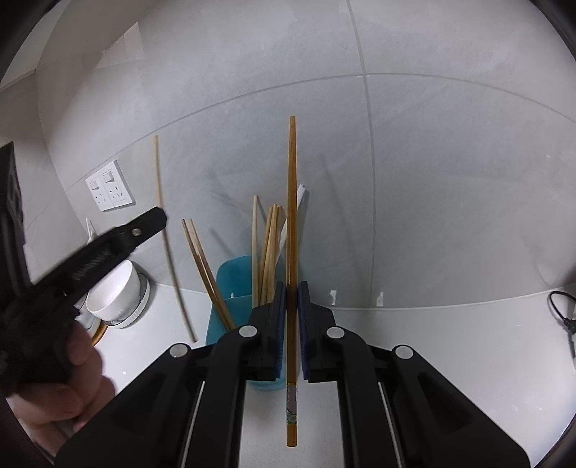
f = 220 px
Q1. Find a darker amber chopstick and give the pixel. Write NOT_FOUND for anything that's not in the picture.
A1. <292, 198>

